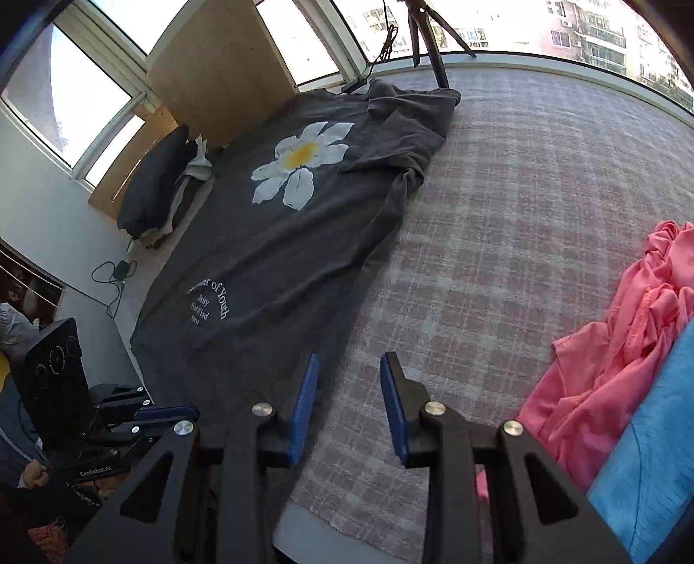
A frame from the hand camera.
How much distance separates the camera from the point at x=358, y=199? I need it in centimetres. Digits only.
29.3
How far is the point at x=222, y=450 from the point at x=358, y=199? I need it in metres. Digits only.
0.279
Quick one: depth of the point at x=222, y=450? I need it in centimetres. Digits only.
6.3
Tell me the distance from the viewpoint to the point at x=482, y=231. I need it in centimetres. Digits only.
23.4
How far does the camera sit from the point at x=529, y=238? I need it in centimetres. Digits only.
20.9
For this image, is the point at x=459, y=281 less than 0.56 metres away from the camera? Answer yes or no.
Yes.
